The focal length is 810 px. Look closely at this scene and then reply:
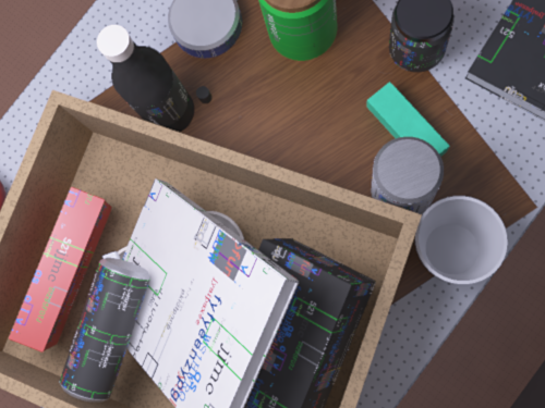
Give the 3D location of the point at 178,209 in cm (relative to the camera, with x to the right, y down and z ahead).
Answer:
(-9.3, 0.5, 79.6)

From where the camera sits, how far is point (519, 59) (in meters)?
0.889

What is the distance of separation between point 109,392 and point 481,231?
1.349 feet

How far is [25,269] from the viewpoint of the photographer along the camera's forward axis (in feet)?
2.940

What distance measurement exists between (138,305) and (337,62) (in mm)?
364

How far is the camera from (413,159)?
0.782 meters

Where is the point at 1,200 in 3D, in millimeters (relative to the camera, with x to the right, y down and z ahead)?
(-311, -3, 906)

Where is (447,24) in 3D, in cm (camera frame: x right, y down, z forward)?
(17.6, -18.1, 81.9)

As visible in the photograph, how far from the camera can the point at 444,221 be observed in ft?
2.870

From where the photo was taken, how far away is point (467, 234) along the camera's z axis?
2.894 feet

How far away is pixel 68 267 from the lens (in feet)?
2.711

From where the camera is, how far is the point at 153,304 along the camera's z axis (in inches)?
31.29

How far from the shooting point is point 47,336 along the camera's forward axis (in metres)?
0.818

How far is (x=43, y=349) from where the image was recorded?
32.14 inches
